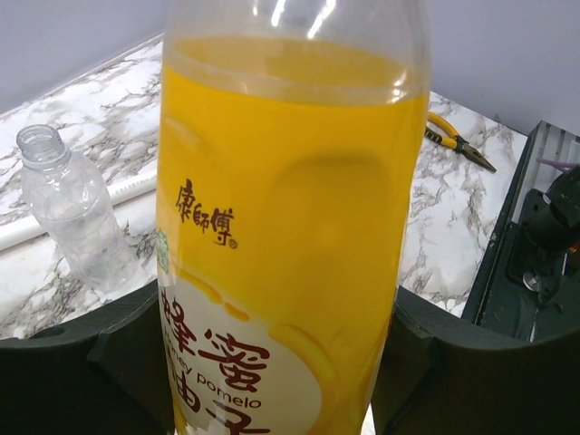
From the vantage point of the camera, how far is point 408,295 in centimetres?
10.1

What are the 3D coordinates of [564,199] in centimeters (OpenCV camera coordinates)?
(34.3, -2.8, 44.4)

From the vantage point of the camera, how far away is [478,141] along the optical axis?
65.4 centimetres

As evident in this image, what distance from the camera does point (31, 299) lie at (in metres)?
0.39

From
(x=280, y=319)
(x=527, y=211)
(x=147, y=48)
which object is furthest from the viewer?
(x=147, y=48)

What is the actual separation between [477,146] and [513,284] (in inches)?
10.93

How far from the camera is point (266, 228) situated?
61 mm

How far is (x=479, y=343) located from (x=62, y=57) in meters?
0.73

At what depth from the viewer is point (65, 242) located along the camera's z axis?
1.015 feet

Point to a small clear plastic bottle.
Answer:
(68,213)

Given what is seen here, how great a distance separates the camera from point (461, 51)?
27.19 inches

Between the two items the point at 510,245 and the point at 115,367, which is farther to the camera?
the point at 510,245

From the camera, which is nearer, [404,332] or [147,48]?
[404,332]

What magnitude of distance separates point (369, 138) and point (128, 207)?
1.552 ft

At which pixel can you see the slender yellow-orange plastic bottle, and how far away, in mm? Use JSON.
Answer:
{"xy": [281, 227], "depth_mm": 61}

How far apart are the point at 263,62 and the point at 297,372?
0.194ft

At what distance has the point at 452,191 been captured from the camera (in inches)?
22.49

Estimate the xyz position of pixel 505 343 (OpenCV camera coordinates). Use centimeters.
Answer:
(3.9, 2.3, 6.5)

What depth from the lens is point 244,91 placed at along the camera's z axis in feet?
0.19
